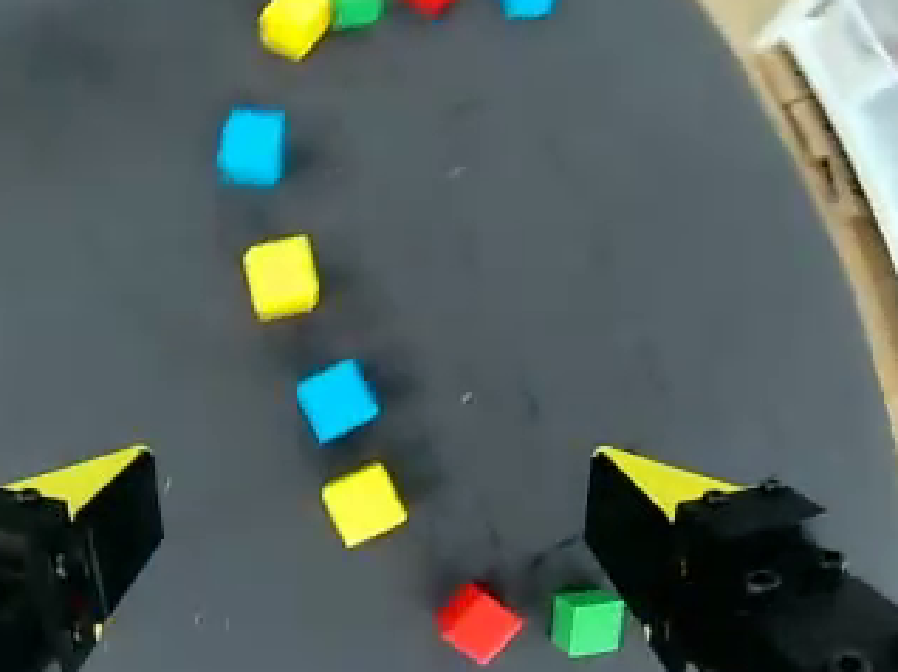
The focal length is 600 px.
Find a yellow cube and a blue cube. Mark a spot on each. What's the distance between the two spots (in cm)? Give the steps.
Yellow cube: pixel (292, 26), depth ≈ 34.3 cm
Blue cube: pixel (252, 142), depth ≈ 31.1 cm
Gap across the image ≈ 8.0 cm
Depth gap = 34.3 - 31.1 = 3.2 cm
Total distance = √(gap across the image² + depth gap²) = √(8.0² + 3.2²) = 8.6 cm
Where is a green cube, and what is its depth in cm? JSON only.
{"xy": [591, 614], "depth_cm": 25.5}
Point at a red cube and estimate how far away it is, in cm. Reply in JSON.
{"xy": [478, 628], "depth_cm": 24.8}
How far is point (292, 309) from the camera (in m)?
0.300
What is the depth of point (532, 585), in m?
0.284
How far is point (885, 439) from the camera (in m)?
0.332
